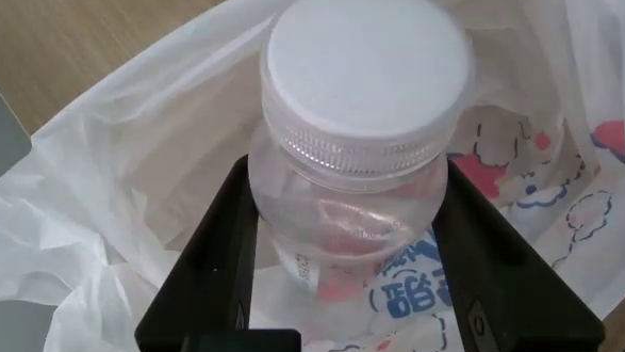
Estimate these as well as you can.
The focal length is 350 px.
Operator: Find the depth of the spot at (200, 70). Reply in plain English.
Robot: 179 millimetres from the camera.
Operator: Would you say the spot at (9, 47) or the spot at (134, 79) is farther from the camera? Reply in plain English.
Robot: Probably the spot at (9, 47).
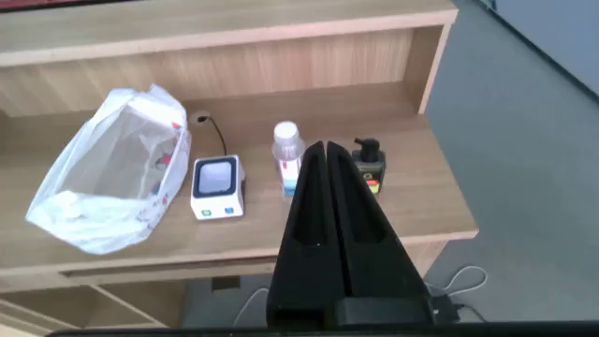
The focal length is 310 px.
Operator: Find the depth of the spot at (262, 311). Reply in plain English.
Robot: 1076 millimetres from the camera.
Operator: Would you say the spot at (173, 306) or the spot at (91, 278) is farther from the camera? Reply in plain English.
Robot: Probably the spot at (173, 306).
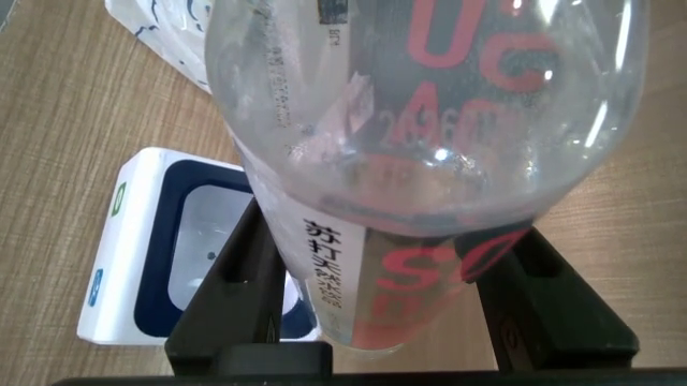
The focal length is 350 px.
Operator: Find the depth of the spot at (107, 29). Reply in plain English.
Robot: 212 millimetres from the camera.
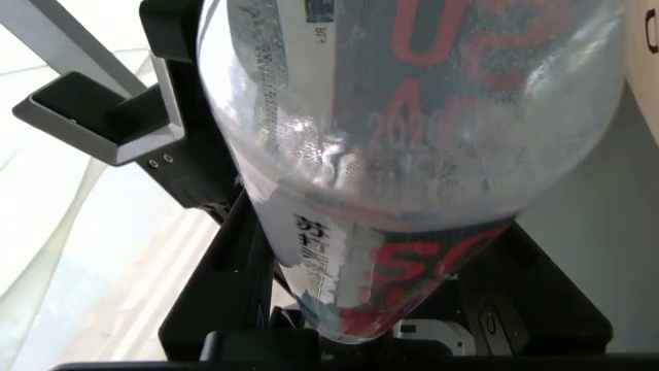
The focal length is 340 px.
Operator: Find the depth of the spot at (556, 248). Reply in plain English.
Robot: 1299 millimetres from the camera.
